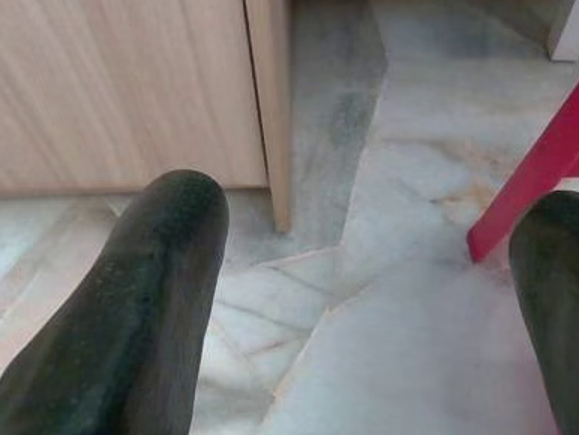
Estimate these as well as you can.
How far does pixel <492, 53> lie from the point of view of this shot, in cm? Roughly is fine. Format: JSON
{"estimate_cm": 81}

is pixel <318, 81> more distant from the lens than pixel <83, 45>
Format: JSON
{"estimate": true}

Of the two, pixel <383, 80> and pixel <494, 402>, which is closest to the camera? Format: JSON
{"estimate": "pixel <494, 402>"}

